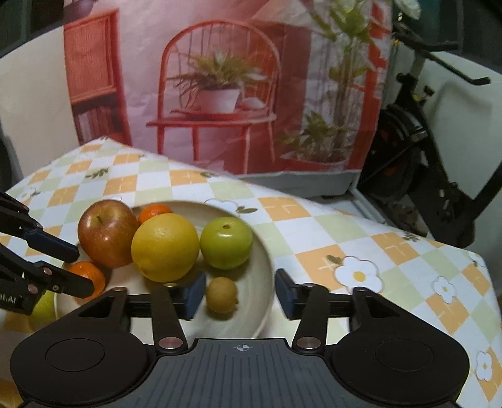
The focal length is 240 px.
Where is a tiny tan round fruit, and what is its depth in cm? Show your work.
Pixel: (222, 289)
Endpoints: (220, 276), (223, 313)
Apparent size = sqrt((223 - 220)**2 + (313 - 276)**2) = 37 px
Actual size ~ 2.8 cm
Distance from the camera = focal length * actual size / apparent size = 240 * 2.8 / 37 = 18.2 cm
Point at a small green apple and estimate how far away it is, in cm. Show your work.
Pixel: (225, 238)
Endpoints: (219, 268), (232, 217)
Apparent size = sqrt((232 - 219)**2 + (268 - 217)**2) = 53 px
Actual size ~ 4.6 cm
Distance from the camera = focal length * actual size / apparent size = 240 * 4.6 / 53 = 20.8 cm
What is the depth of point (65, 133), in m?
0.874
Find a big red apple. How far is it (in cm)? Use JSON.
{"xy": [107, 227], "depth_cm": 17.8}
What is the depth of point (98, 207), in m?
0.188
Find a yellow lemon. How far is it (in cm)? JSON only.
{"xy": [164, 247], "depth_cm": 16.9}
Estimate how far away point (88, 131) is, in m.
0.656
